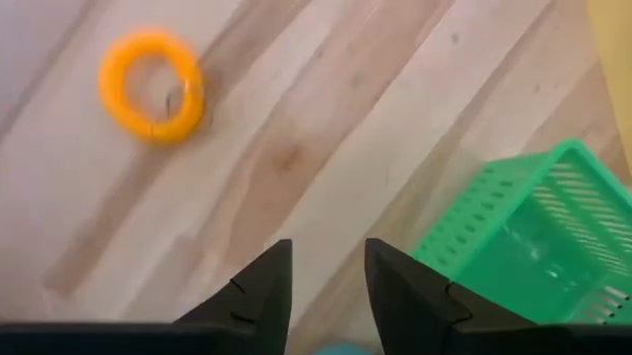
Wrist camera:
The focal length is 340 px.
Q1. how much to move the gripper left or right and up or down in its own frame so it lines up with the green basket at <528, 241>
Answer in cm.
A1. The gripper should go 14 centimetres right and 5 centimetres down.

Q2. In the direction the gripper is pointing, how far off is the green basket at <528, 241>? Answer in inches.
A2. 4 inches ahead.

